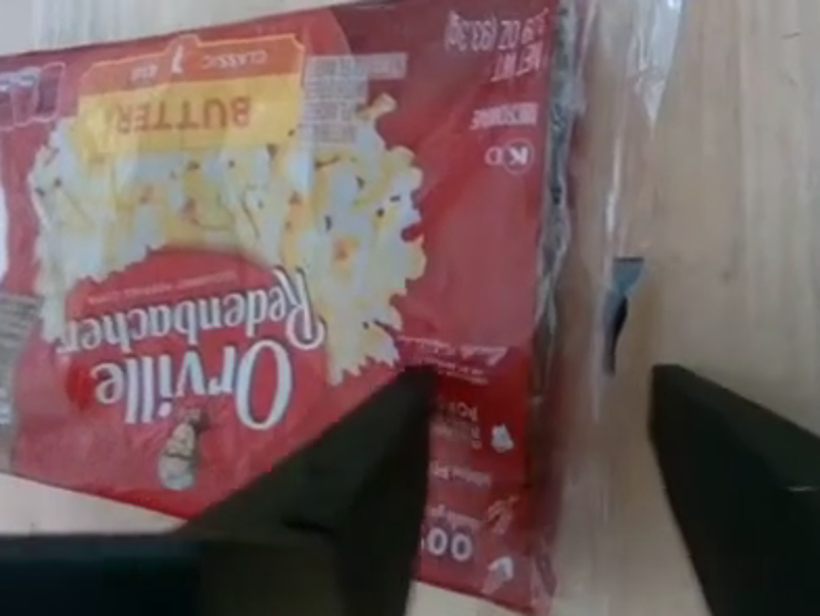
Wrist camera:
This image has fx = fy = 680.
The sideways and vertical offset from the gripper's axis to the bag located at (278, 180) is forty-four millimetres left and thirty-one millimetres up.
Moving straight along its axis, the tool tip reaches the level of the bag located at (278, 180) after sixteen millimetres.
